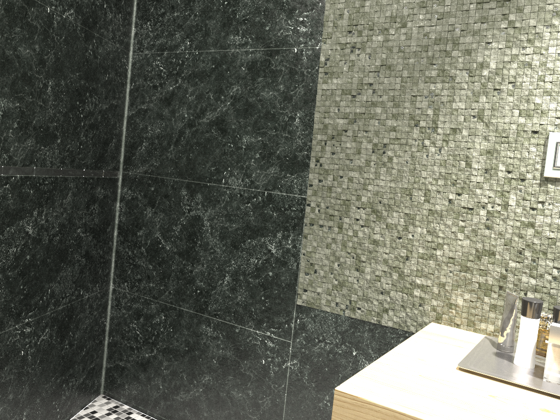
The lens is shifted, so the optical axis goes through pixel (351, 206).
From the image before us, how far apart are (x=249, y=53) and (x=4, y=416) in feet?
5.13

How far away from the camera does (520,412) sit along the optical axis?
37.8 inches

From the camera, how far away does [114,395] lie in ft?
7.41

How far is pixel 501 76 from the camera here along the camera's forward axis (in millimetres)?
1445

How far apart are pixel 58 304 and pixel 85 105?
0.79 m

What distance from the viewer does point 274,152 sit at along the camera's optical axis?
6.03 ft

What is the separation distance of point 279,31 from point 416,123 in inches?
26.8

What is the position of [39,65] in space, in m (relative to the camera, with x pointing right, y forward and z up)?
(-1.06, 1.61, 0.47)

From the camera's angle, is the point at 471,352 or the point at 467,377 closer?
the point at 467,377

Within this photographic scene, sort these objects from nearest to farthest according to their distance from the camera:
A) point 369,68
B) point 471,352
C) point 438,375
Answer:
point 438,375 → point 471,352 → point 369,68

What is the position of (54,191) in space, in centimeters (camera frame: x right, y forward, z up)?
(-110, 177, 6)

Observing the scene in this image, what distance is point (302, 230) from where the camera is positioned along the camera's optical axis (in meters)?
1.78

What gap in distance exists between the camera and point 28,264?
167cm

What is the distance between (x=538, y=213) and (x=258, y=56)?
119 centimetres

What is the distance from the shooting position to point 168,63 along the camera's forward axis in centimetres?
210

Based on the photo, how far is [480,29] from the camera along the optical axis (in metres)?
1.48

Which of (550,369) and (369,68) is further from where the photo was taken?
(550,369)

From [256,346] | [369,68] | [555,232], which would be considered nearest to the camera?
[555,232]

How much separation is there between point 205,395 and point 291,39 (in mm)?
1482

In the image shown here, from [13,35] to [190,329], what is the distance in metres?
1.24

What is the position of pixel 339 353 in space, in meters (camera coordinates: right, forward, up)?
(-0.04, 1.70, -0.52)

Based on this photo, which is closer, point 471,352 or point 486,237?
point 471,352

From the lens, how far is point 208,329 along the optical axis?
6.53ft
